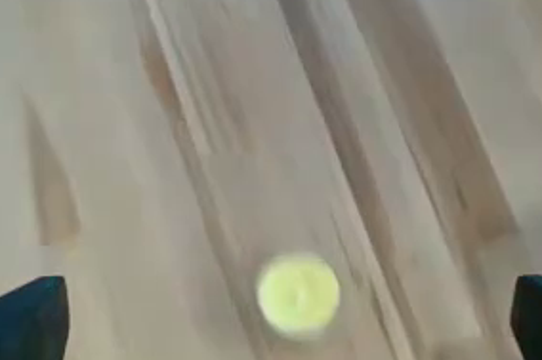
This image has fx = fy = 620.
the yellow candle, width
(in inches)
That'd be about 1.9 inches.

